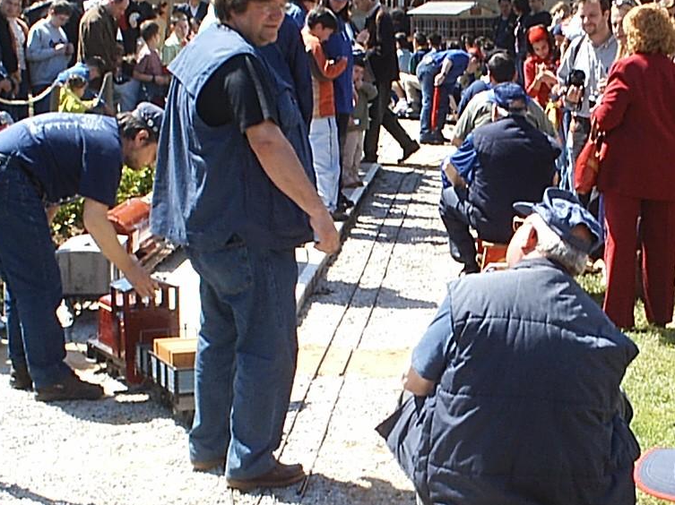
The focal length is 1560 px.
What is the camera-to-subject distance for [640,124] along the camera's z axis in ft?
27.6

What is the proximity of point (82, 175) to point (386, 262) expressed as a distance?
458 centimetres

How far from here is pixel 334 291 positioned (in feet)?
33.9

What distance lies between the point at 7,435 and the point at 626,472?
307cm

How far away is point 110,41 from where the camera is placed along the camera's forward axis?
1442 cm

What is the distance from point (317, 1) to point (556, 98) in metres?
2.56

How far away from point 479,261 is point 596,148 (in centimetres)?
136

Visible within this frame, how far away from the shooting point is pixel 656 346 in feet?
27.7

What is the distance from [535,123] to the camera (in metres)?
9.21

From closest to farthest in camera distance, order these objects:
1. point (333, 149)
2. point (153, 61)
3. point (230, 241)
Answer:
point (230, 241), point (333, 149), point (153, 61)

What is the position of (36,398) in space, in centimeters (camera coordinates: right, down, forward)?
(-143, 69, 753)

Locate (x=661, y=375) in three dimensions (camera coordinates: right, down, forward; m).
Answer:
(1.63, 0.62, 7.77)

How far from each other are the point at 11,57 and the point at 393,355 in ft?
18.1

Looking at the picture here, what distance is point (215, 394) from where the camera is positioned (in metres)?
6.25

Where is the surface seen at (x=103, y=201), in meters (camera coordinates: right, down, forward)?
(-1.05, -0.23, 7.06)

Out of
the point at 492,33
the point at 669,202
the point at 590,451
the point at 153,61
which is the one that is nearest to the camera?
the point at 590,451

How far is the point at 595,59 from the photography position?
10.8m

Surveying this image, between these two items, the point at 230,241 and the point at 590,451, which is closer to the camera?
the point at 590,451

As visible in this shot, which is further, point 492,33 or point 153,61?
point 492,33

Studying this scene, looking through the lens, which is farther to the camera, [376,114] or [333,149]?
[376,114]

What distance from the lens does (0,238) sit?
724 centimetres

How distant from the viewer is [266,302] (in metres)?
5.90

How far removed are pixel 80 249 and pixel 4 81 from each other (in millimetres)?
3454
